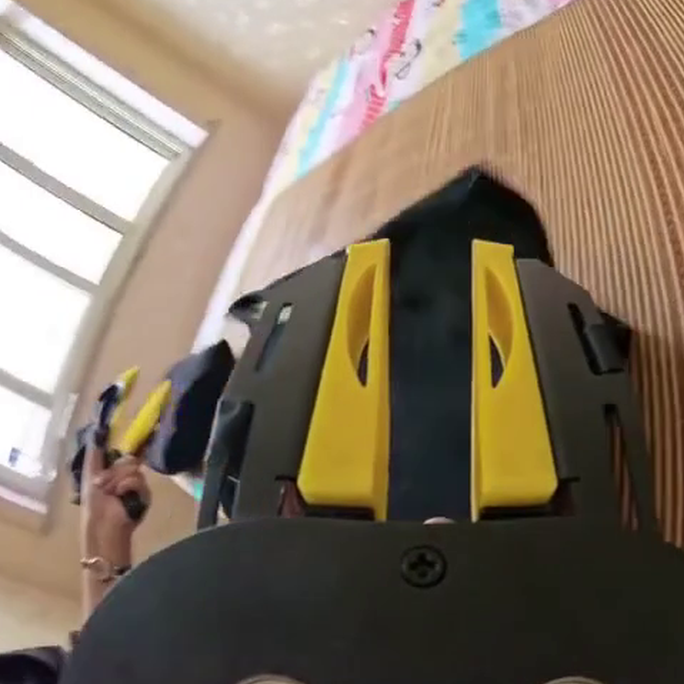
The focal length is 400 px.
distance from camera to the spot at column 170, row 226, in millimetres?
roughly 1671 mm
distance from camera to the spot at column 517, row 162, in millimetres?
roughly 426 mm
I want to know how far the spot at column 680, row 54 is from the camera. [millimetres]
roughly 253 mm
how much further is the spot at column 336, row 52 than the spot at column 674, row 223 from the cam
[millimetres]
roughly 1210 mm
The spot at column 621, row 269 nearer to the lens than the spot at column 66, row 213? Yes or no?
yes
how far away is the spot at column 170, row 226 from the spot at column 674, row 223
[millimetres]
roughly 1813 mm
